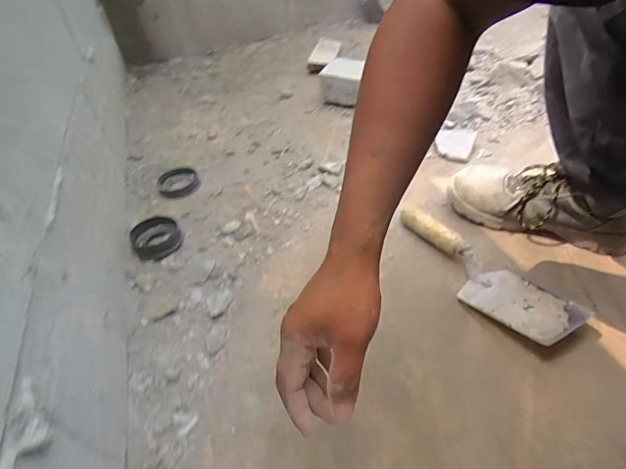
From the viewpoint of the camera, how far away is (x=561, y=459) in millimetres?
394

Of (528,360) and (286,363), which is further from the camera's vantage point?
(528,360)

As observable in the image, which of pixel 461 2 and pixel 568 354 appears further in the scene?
pixel 568 354

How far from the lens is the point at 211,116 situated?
106.0cm

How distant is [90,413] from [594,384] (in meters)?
0.55

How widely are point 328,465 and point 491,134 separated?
0.74 m

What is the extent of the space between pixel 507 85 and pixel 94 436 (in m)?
1.07

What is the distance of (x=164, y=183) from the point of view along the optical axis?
2.639 feet

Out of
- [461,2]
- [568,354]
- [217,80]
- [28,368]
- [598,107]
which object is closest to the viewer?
[461,2]

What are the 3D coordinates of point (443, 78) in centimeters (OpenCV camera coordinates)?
(9.9, -11.8, 28.6)

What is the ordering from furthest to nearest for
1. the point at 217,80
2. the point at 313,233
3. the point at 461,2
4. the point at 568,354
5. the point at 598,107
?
the point at 217,80, the point at 313,233, the point at 568,354, the point at 598,107, the point at 461,2

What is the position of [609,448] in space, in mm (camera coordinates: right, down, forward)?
(311, 224, 398)

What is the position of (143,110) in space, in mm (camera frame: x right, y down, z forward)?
(-510, -374, 1141)

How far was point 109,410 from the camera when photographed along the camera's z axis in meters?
0.41

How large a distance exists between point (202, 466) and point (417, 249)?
0.41 meters

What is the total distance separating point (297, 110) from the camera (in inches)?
40.51

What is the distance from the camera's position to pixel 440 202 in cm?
68.4

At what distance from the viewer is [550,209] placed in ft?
1.81

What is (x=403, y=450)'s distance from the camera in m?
0.40

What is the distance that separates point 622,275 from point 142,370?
685 mm

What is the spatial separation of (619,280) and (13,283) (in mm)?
727

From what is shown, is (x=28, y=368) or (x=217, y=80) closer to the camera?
(x=28, y=368)

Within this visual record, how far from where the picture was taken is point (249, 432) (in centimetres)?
42.6
